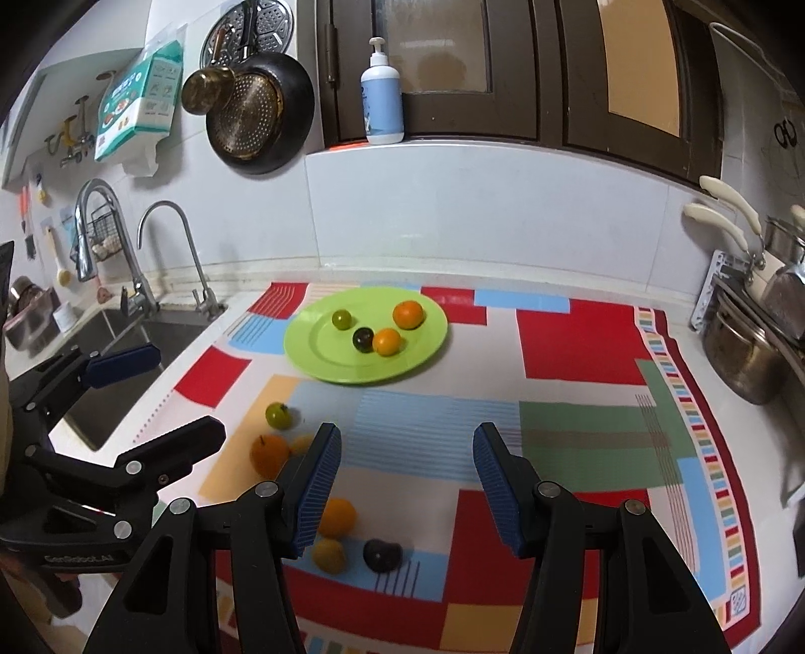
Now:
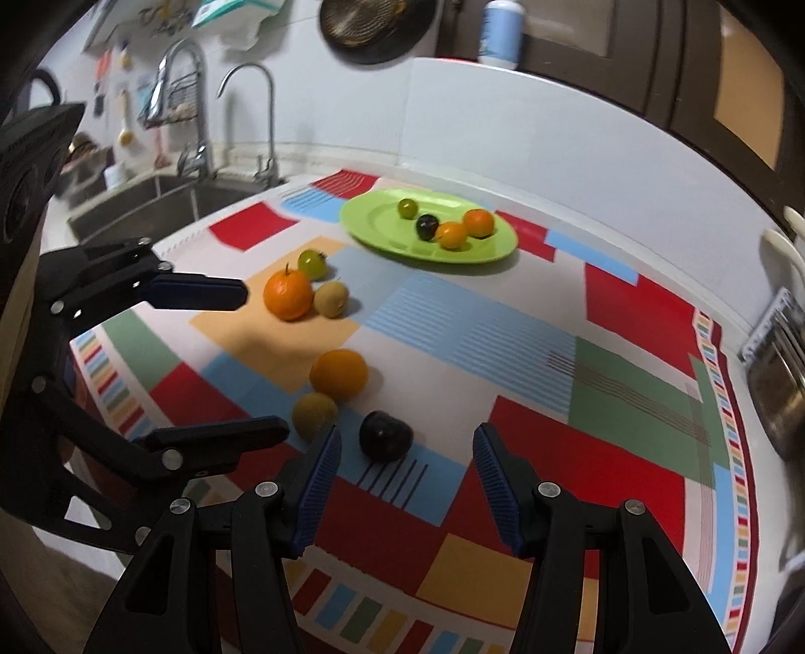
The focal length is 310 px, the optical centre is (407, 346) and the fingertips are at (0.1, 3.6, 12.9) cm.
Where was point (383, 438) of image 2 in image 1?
[381, 558]
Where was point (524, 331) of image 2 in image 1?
[472, 418]
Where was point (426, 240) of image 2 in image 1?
[366, 352]
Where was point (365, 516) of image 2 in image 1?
[387, 612]
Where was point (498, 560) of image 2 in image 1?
[495, 612]
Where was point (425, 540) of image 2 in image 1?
[433, 615]
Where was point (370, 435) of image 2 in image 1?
[371, 558]
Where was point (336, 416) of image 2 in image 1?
[343, 551]
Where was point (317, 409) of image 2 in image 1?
[329, 552]
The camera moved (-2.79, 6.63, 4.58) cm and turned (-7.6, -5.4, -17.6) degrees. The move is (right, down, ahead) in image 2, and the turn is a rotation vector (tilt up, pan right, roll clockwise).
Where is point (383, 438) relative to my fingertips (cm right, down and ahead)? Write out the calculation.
In image 1: (381, 558)
Lens distortion: too large to triangulate
Depth ≈ 14.7 cm
Right of the camera = (x - centre x) · depth / focal length = (383 - 407) · 14.7 / 310 = -1.1 cm
Down from the camera = (y - centre y) · depth / focal length = (438 - 346) · 14.7 / 310 = 4.4 cm
Offset = (right, down, depth) - fingertips = (-1.1, 4.4, 14.7) - (0.1, 3.6, 12.9) = (-1.2, 0.8, 1.8) cm
Between the fingers? maybe
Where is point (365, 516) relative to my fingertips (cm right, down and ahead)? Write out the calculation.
In image 1: (387, 612)
Lens distortion: too large to triangulate
Depth ≈ 13.7 cm
Right of the camera ≈ -2.1 cm
Down from the camera ≈ 8.5 cm
Offset = (right, down, depth) - fingertips = (-2.1, 8.5, 13.7) - (0.1, 3.6, 12.9) = (-2.2, 4.9, 0.8) cm
Between the fingers? no
